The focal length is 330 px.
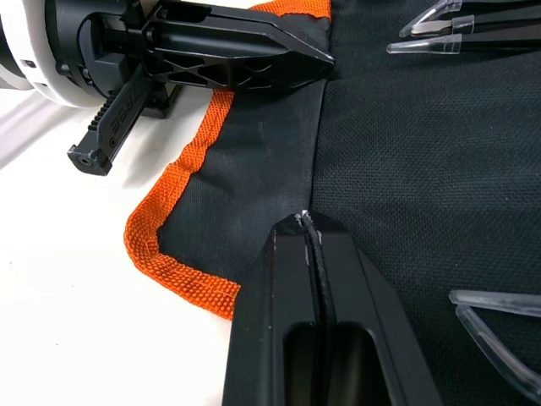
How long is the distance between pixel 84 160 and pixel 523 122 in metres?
0.145

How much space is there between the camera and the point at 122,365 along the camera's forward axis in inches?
3.93

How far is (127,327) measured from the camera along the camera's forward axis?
0.104 meters

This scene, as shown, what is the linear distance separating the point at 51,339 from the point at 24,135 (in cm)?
12.7

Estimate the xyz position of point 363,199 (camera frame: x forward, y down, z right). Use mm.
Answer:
(104, 0, 29)

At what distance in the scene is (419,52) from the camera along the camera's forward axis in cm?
12.9

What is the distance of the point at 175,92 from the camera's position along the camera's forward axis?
0.163 meters

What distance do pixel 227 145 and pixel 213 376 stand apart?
0.083 meters

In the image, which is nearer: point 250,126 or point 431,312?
point 431,312

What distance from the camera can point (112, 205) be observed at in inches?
5.38

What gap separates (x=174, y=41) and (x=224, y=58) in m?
0.021

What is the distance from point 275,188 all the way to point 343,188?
0.023 meters

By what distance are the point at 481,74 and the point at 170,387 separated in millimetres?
141

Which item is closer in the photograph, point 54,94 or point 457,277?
point 457,277

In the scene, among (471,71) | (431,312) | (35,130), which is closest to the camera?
(431,312)

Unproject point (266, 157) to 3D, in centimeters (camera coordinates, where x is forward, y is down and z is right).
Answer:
(12.5, -1.6, -0.2)

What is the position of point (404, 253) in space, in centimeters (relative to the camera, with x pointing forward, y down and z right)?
(9.2, 1.5, 3.7)

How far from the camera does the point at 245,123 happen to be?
0.140m

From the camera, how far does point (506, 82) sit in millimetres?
107

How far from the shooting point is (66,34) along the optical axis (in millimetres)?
117

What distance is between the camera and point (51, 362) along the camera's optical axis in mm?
107

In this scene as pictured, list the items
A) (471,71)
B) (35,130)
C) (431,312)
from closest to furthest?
(431,312) < (471,71) < (35,130)

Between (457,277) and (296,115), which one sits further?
(296,115)
